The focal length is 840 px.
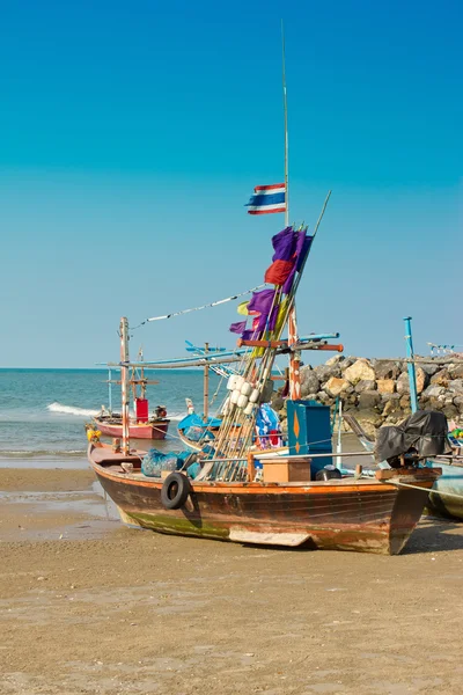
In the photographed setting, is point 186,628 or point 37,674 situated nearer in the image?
point 37,674

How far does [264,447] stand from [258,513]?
6.82 m

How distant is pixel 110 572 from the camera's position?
12508mm

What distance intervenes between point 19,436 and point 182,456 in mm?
31772

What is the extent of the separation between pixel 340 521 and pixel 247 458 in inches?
83.5

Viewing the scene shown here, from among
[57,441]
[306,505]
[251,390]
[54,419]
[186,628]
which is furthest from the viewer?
[54,419]

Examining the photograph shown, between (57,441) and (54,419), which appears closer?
(57,441)

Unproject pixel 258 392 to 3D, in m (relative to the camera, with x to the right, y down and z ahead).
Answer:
(0.53, 0.86, 16.30)

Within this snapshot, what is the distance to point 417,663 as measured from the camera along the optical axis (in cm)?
764

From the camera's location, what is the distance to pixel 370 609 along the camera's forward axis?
385 inches

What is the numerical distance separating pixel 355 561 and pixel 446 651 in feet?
16.4

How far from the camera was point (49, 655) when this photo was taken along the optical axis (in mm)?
8125

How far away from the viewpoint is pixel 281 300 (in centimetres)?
1697

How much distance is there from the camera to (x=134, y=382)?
4562 cm

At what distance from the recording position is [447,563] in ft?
41.8

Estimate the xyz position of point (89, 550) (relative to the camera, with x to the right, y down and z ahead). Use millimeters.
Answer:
(-2452, 3513, 14602)

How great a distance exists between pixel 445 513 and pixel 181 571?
731cm

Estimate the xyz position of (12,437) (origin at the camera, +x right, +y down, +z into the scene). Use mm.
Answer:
(-11943, 4884, 45969)

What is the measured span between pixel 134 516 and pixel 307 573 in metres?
5.88

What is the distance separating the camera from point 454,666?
7516mm

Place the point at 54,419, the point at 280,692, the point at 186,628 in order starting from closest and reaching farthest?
the point at 280,692 → the point at 186,628 → the point at 54,419

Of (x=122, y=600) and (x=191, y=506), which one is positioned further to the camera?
(x=191, y=506)

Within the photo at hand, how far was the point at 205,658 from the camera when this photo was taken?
7945mm
